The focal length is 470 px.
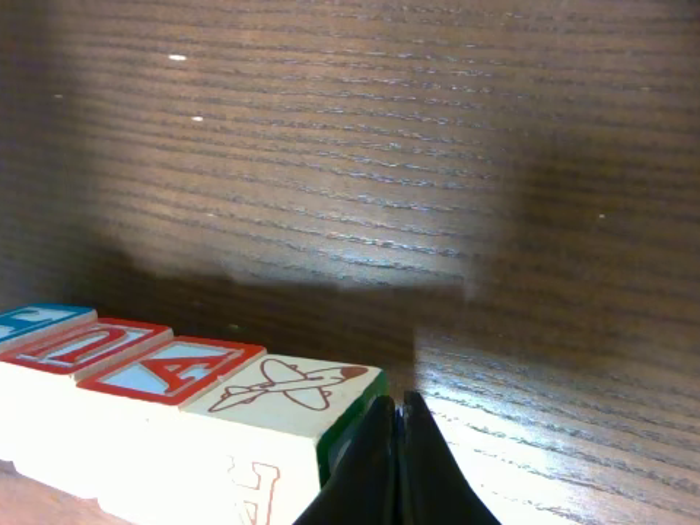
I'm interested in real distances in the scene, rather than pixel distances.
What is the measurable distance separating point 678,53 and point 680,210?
0.107ft

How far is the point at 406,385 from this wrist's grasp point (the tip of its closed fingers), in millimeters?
27

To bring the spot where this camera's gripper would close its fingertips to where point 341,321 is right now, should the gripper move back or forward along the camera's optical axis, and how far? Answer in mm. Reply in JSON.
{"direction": "forward", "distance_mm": 30}

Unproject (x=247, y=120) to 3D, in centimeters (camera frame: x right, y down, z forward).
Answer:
(-2.7, -3.8, 12.8)

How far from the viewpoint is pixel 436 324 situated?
116 mm

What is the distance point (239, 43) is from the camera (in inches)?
4.97

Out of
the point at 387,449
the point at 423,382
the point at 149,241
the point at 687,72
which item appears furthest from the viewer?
the point at 149,241

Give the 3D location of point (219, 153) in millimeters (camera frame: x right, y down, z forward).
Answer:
(-35, -30, 132)

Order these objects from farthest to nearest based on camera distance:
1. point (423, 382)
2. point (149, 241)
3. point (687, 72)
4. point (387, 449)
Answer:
point (149, 241) > point (423, 382) > point (687, 72) > point (387, 449)

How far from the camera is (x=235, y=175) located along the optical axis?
0.13 m

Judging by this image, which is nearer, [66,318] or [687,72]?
[687,72]

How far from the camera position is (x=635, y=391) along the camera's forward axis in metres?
0.10

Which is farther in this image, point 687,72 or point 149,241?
point 149,241

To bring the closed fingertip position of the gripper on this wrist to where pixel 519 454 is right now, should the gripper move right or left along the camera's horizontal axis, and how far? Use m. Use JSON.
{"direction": "right", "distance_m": 0.035}

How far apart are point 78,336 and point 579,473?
0.13 m

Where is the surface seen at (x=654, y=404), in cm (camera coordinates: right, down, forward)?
(6.8, 3.2, 10.1)

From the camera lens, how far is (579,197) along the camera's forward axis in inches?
4.01

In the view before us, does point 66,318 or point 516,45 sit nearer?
point 516,45

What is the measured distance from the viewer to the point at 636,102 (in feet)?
0.32

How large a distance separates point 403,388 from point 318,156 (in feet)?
0.21

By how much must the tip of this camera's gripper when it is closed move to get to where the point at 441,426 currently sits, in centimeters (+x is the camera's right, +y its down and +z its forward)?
(1.6, 0.7, 2.4)

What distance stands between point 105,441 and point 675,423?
0.410 feet

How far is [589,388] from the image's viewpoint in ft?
0.35

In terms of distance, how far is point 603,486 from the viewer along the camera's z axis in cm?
10.7

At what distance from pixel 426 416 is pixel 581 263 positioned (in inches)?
2.05

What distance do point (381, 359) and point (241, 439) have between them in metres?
0.04

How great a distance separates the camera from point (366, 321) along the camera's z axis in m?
0.12
